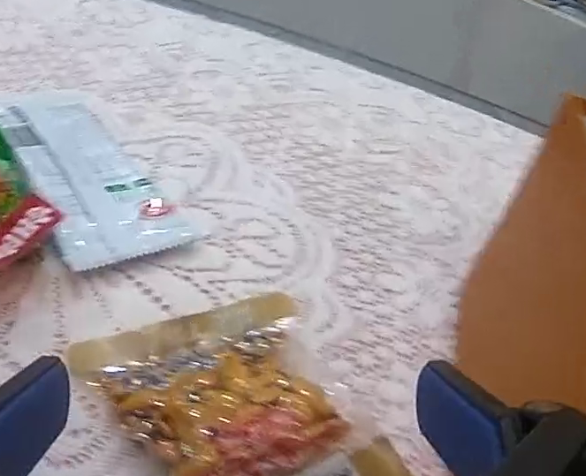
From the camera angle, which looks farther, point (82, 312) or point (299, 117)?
point (299, 117)

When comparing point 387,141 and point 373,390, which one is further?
point 387,141

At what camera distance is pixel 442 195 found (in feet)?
1.26

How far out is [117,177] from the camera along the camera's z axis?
0.961ft

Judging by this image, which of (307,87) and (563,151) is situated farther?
(307,87)

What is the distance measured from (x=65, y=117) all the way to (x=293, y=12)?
136.4 cm

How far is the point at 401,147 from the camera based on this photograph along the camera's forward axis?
0.42 meters

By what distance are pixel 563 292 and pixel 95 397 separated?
15.9 cm

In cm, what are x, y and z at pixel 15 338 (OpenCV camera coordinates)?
(-9.9, 3.7, 22.1)

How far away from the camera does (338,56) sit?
161.0cm

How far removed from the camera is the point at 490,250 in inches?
11.50

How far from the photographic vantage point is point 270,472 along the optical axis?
189 mm

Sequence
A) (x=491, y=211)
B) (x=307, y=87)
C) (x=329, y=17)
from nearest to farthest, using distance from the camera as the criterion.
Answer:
1. (x=491, y=211)
2. (x=307, y=87)
3. (x=329, y=17)

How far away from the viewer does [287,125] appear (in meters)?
0.40

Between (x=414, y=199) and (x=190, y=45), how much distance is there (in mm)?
200

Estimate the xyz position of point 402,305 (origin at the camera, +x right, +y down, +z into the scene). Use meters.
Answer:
(0.050, 0.030, 0.296)

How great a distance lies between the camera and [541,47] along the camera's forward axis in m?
1.51

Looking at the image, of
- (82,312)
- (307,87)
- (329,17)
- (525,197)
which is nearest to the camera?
(82,312)

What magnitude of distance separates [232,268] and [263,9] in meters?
1.43

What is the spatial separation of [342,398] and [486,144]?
284mm

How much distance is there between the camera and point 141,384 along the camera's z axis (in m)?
0.21

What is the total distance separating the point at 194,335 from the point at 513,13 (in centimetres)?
149.0

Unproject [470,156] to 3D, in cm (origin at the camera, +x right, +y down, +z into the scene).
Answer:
(12.2, -5.5, 43.9)
